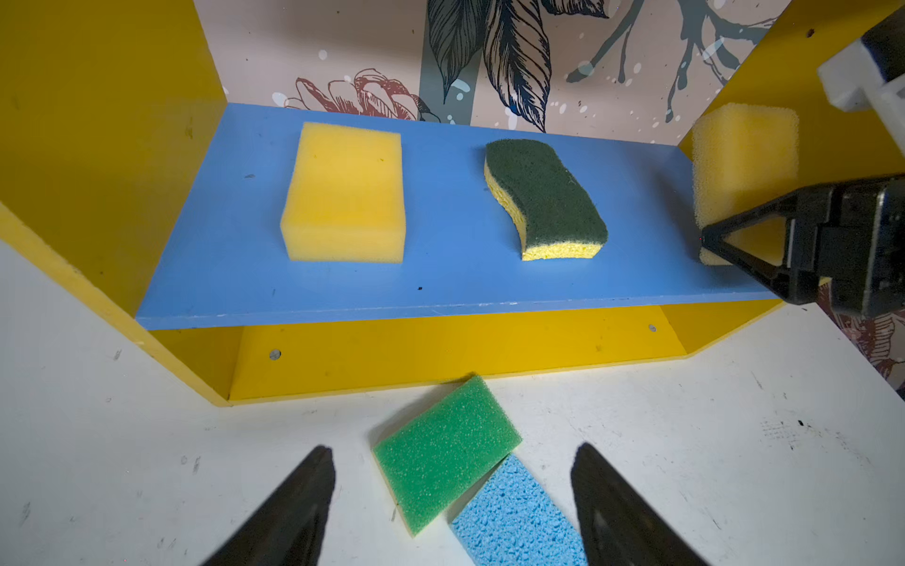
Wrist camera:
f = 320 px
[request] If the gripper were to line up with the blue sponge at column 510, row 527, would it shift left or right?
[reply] That's right.
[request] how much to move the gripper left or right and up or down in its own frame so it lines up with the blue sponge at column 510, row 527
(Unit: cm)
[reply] The sideways and vertical offset from the gripper's axis to the blue sponge at column 510, row 527 is 5.0 centimetres to the right and 19.2 centimetres down.
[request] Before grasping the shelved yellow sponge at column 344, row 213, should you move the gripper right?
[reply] nope
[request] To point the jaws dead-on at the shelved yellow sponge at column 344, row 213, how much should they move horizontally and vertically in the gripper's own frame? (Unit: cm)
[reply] Move the gripper 6.1 centimetres to the left and 3.4 centimetres up.
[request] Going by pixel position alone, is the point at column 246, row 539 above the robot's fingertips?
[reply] Nope.
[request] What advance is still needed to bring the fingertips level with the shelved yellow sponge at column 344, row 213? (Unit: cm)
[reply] About 12.5 centimetres.
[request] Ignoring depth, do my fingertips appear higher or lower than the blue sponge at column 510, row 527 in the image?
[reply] In the image, the fingertips appear higher than the blue sponge at column 510, row 527.
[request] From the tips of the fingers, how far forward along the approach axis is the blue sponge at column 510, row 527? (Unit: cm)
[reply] Approx. 8.0 centimetres.
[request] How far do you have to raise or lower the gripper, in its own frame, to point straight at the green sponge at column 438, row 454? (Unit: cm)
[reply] The up/down move of the end effector in its own frame that lines it up with the green sponge at column 438, row 454 is 15.6 centimetres down.
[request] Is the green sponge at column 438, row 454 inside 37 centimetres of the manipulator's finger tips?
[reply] yep
